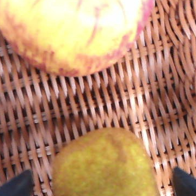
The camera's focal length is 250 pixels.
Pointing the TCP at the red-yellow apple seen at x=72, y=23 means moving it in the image up.
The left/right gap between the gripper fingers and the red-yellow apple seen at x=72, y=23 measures 12 mm to the left.
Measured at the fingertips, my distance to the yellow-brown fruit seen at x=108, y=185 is 17 mm.
